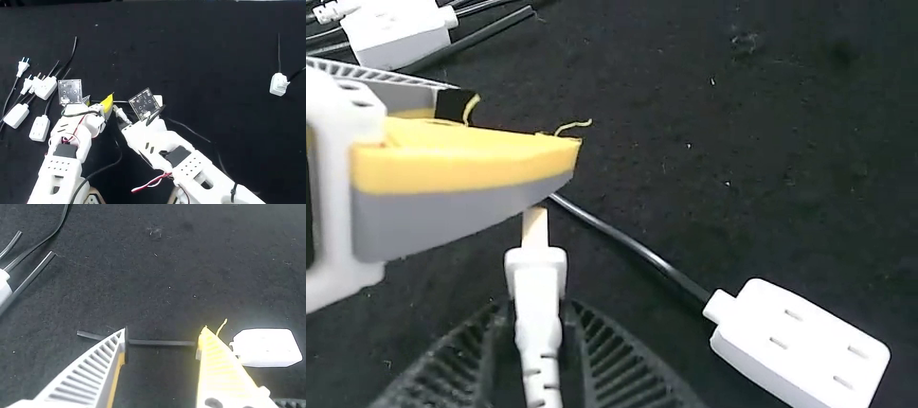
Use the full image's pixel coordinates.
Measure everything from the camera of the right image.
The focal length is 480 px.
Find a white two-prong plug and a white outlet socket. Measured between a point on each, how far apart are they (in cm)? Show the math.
White two-prong plug: pixel (535, 292), depth ≈ 11.6 cm
White outlet socket: pixel (800, 351), depth ≈ 15.2 cm
Difference across the image ≈ 8.4 cm
Depth difference = 15.2 - 11.6 = 3.6 cm
Distance = √(difference across the image² + depth difference²) = √(8.4² + 3.6²) = 9.1 cm
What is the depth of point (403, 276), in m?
0.202
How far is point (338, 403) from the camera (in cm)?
17.9
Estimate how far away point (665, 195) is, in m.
0.209
